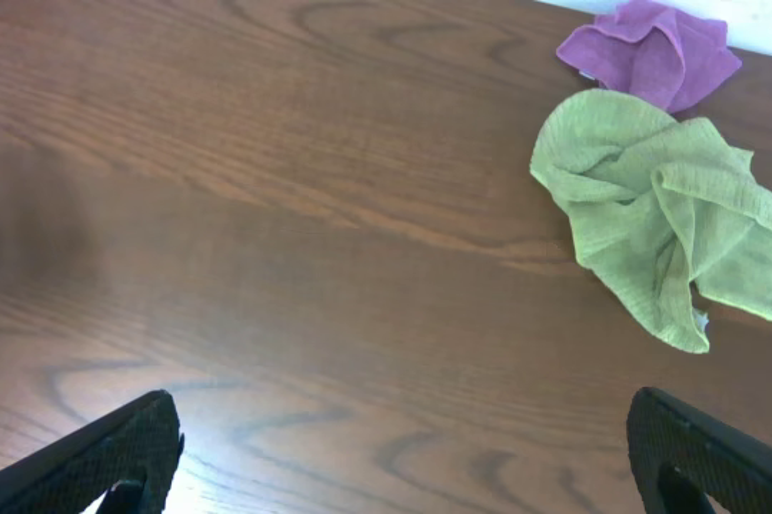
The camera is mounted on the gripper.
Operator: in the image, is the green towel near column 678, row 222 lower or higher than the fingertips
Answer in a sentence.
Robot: The green towel near column 678, row 222 is higher in the image.
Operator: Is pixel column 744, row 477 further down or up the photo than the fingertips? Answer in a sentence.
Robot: Pixel column 744, row 477 is further down in the photo.
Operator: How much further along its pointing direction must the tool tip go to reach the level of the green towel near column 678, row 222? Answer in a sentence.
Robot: Along the gripper's pointing direction, the green towel near column 678, row 222 lies ahead of the fingertips by 335 millimetres.
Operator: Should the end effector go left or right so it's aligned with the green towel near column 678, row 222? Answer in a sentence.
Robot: In the photo, the green towel near column 678, row 222 is found to the right of the gripper.
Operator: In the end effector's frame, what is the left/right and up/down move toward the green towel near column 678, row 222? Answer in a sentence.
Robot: In the tool frame, pointing the fingers straight at the green towel near column 678, row 222 calls for a shift of 262 millimetres to the right and 80 millimetres down.
